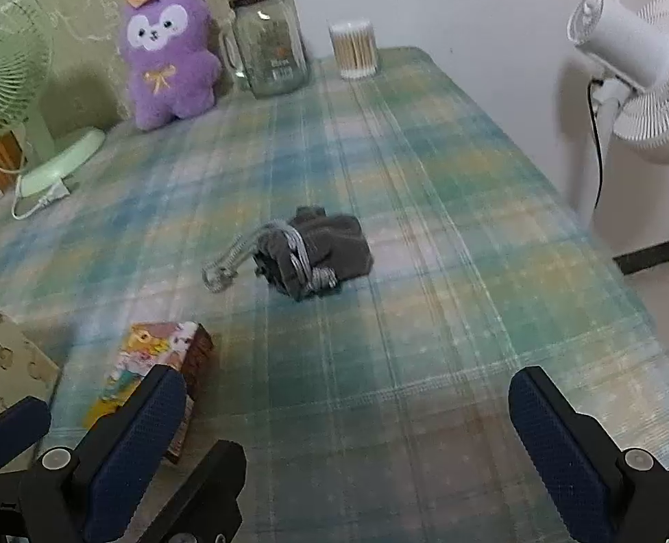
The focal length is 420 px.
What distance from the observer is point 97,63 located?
0.543 metres

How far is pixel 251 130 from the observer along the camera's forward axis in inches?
17.51

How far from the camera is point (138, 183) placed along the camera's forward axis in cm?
41.4

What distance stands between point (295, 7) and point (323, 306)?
0.505 m

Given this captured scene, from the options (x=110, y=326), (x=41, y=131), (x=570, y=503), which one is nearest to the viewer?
(x=570, y=503)

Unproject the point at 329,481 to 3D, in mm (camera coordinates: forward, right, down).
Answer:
(165, -3, 90)

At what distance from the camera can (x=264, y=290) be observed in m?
0.256

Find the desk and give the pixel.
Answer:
[419, 166]

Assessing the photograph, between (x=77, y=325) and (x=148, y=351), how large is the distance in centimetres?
11.3

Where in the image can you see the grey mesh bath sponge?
(316, 255)

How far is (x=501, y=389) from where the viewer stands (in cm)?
17.7

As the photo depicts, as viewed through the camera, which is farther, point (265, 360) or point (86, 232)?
point (86, 232)

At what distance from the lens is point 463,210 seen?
0.272 m

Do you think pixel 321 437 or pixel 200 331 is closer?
pixel 321 437

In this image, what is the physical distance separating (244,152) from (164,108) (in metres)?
0.203

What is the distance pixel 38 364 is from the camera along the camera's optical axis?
215 mm

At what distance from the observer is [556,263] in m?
0.221

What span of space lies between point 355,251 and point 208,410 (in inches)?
4.55

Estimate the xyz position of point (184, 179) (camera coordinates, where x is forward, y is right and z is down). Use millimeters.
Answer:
(393, -148, -90)
